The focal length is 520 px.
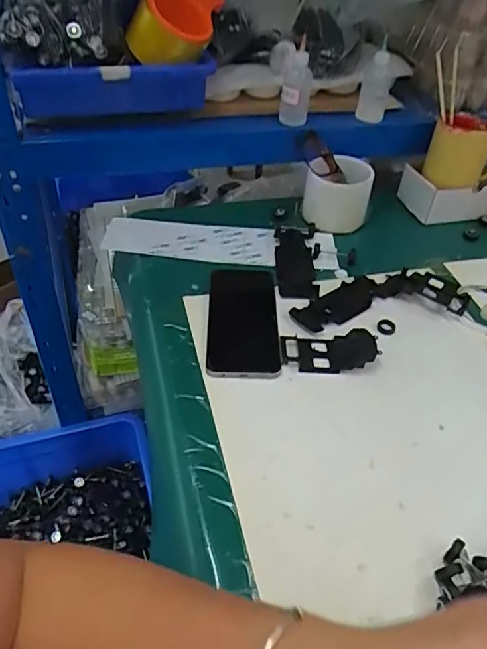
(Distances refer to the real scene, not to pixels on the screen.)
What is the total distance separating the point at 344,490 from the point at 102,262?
66.2 cm

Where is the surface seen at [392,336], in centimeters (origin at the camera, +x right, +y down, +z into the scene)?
(16.1, 1.3, 55.6)

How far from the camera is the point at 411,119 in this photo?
29.69 inches

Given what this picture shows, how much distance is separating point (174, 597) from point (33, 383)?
39.34 inches

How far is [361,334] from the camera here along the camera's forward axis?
535 mm

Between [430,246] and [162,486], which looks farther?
[430,246]

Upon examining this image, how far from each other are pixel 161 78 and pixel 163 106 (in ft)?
0.199

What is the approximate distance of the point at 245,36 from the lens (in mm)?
745

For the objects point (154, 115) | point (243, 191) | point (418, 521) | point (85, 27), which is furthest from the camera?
point (243, 191)

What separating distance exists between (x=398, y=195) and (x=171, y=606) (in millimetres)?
660

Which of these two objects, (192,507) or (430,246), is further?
(430,246)

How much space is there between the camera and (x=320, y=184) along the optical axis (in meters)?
0.666

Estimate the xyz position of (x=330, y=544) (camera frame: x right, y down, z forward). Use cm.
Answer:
(6.6, 16.5, 38.8)

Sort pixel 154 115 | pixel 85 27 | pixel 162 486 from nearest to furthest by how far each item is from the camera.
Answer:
pixel 162 486, pixel 85 27, pixel 154 115

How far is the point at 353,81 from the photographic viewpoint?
74.5 cm

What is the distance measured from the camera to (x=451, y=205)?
0.716 meters

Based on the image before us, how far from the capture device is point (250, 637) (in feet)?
0.887

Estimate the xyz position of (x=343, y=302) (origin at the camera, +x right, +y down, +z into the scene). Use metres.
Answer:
(0.113, -0.024, 0.585)

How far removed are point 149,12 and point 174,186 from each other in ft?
1.354

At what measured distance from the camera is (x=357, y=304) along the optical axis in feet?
1.912

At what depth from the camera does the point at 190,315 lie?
55.8 centimetres

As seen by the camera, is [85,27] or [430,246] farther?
[430,246]

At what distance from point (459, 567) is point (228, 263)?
40.7 centimetres
